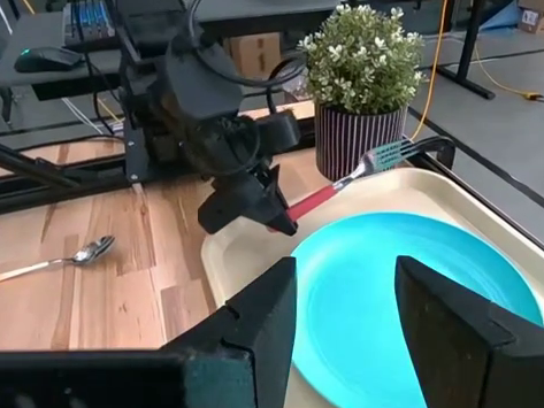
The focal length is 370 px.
**If a robot asked for the leftmost of the spoon seen at [97, 247] and the fork seen at [396, 153] picked the spoon seen at [97, 247], did it make a mistake?**
No.

**A guess about which side of the spoon seen at [97, 247] the fork seen at [396, 153] is on turned out incorrect. Which side was guessed, right or left?**
Left.

